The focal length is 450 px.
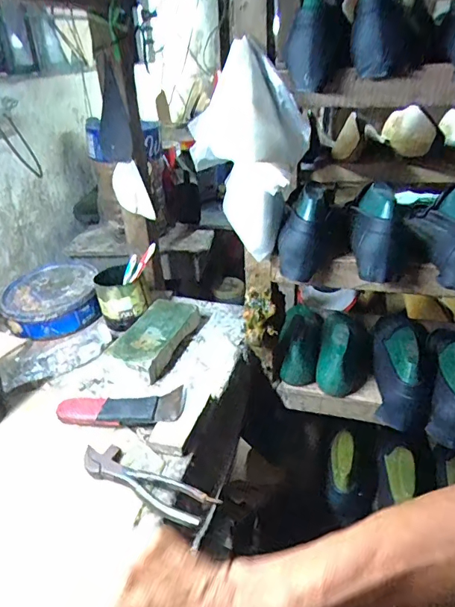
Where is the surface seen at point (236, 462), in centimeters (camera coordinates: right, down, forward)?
(1.7, 28.5, 81.0)

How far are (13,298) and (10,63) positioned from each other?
0.749 meters

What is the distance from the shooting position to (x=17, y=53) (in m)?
1.179

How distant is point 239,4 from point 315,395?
1.959 feet

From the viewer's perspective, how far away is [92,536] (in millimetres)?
493

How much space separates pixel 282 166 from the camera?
601 millimetres

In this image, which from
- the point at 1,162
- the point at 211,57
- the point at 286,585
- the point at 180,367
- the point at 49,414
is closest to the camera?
the point at 286,585

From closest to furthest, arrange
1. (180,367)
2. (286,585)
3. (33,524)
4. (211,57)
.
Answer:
(286,585), (33,524), (180,367), (211,57)

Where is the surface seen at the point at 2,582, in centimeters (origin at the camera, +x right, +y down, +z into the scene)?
(-22.9, 28.4, 46.0)

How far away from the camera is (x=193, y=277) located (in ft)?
3.701

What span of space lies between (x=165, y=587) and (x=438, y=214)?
1.864 feet

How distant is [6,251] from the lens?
1.065 m

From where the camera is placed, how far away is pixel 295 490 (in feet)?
3.500

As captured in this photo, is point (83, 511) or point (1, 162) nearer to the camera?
point (83, 511)

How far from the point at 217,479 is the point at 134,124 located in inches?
23.64

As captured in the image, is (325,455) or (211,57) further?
(211,57)

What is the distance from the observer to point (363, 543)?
342mm

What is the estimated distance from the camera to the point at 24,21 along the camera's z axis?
1117 millimetres

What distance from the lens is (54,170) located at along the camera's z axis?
1179 mm

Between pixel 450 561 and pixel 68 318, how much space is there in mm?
687

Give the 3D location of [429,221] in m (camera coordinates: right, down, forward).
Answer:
(0.287, -0.116, 0.644)

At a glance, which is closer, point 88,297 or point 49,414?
point 49,414

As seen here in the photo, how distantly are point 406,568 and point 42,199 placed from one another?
44.36 inches
